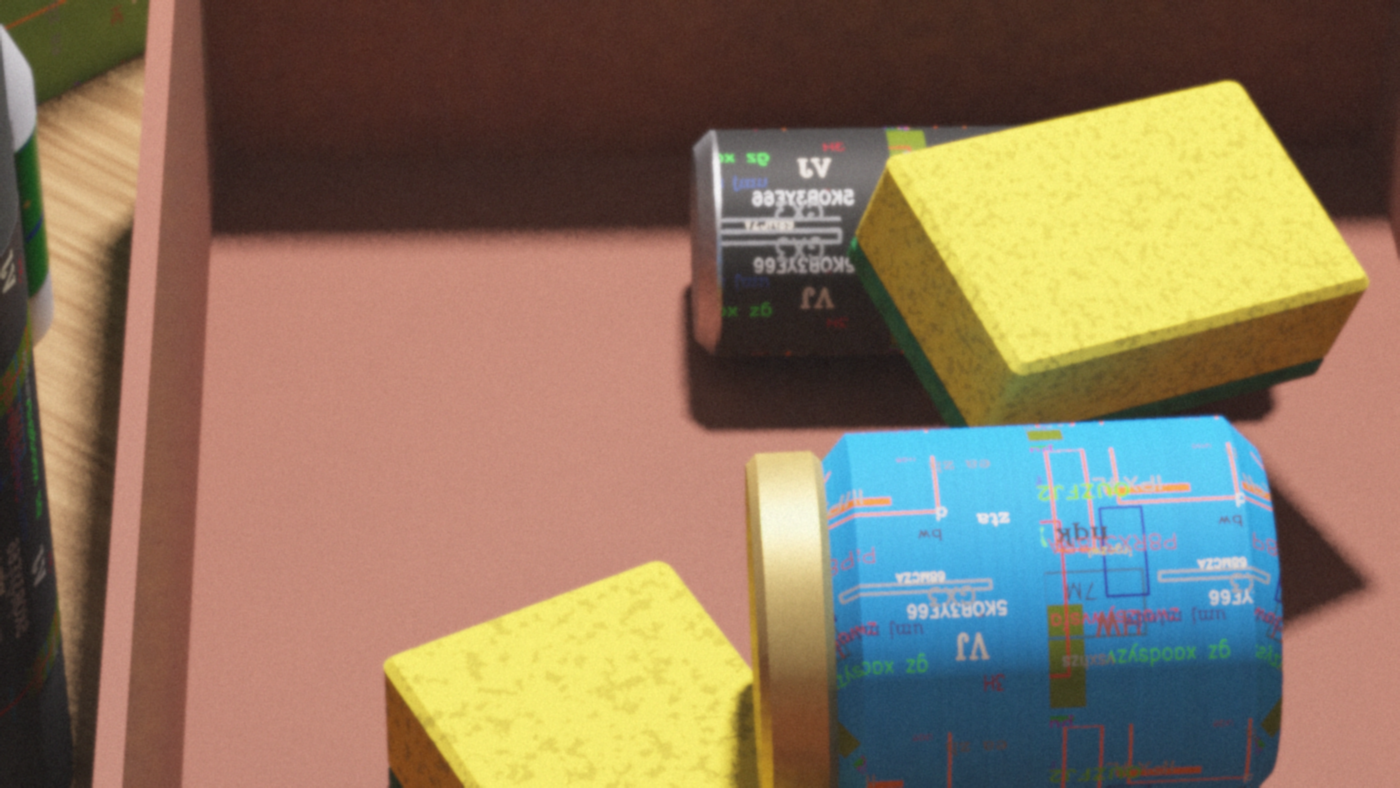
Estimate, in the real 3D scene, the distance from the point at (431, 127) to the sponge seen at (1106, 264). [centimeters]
Roughly 22 cm

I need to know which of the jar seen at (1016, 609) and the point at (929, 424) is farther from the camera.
The point at (929, 424)

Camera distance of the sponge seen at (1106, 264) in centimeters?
Roughly 100 cm

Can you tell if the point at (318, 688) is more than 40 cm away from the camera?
Yes

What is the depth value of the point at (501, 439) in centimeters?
Roughly 108 cm

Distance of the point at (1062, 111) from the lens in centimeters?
Roughly 116 cm

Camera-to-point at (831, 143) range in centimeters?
Roughly 108 cm

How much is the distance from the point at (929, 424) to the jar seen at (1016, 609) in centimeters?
Roughly 20 cm

